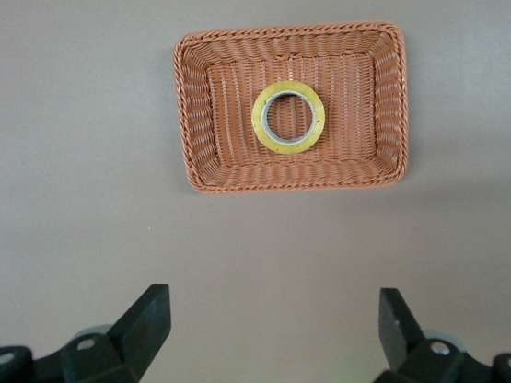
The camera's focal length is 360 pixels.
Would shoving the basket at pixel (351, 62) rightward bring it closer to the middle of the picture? no
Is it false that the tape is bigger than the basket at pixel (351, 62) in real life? yes
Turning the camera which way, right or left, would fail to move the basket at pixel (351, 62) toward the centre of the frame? left
